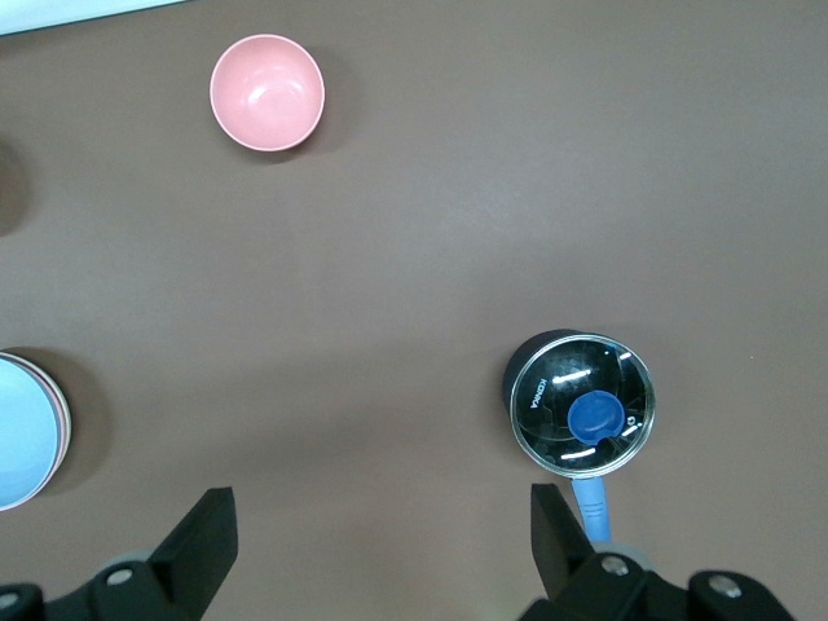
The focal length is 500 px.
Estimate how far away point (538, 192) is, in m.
0.642
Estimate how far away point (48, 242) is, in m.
0.654
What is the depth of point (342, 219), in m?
0.648
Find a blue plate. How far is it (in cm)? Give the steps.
Pixel: (20, 436)
Edges: (30, 374), (30, 497)
Span in the image = 497 − 374 = 123 px
Real span ≈ 15.7 cm
Depth = focal length × real span / span in the image = 500 × 15.7 / 123 = 63.8 cm
